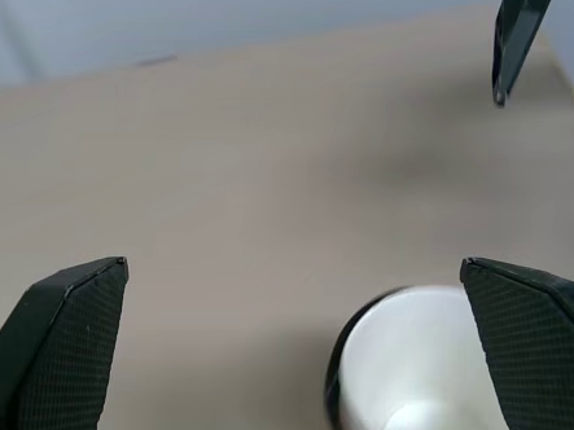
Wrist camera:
| nearer of the spot at (511, 290) and the spot at (17, 363) | The spot at (17, 363). |
| nearer of the spot at (509, 69) and the spot at (12, 56) | The spot at (509, 69). |
| distance camera to the spot at (75, 311) | 2.9 inches. |
| est. distance the spot at (17, 363) to the spot at (509, 69) | 7.5 inches. |
